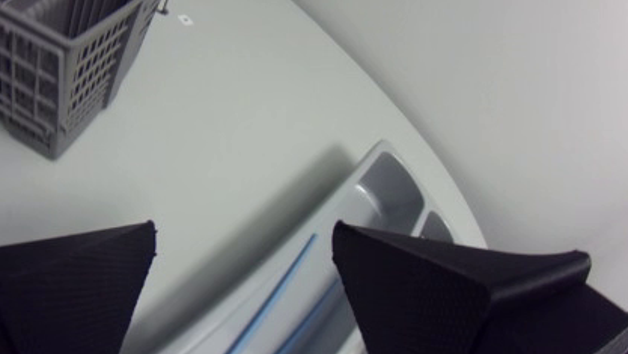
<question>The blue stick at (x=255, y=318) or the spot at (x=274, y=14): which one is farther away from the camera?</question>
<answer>Probably the spot at (x=274, y=14).</answer>
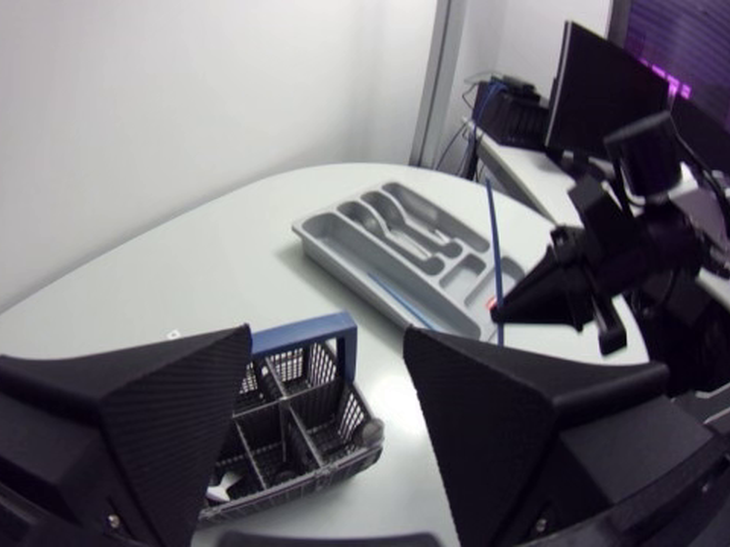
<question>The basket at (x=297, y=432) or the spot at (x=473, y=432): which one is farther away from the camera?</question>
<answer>Probably the basket at (x=297, y=432).</answer>
